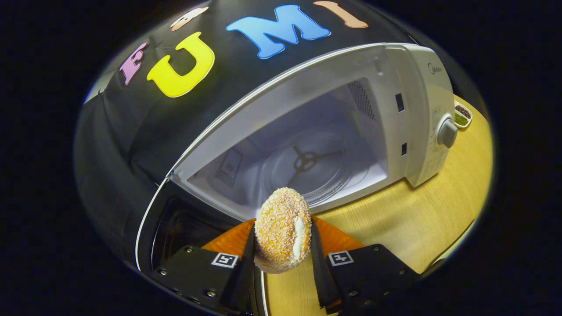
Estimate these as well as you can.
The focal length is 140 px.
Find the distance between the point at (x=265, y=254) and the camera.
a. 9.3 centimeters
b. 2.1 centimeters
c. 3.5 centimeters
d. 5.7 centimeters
a
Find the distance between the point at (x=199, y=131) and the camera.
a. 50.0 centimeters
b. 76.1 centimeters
a
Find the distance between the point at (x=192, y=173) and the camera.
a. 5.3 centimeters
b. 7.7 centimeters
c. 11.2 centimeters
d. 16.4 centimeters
d
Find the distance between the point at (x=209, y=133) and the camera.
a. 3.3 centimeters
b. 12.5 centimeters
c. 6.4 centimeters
b
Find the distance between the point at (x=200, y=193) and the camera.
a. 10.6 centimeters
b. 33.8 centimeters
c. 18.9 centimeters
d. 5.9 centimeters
c
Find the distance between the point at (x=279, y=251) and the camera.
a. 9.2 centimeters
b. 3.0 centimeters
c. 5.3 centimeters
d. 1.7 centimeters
a
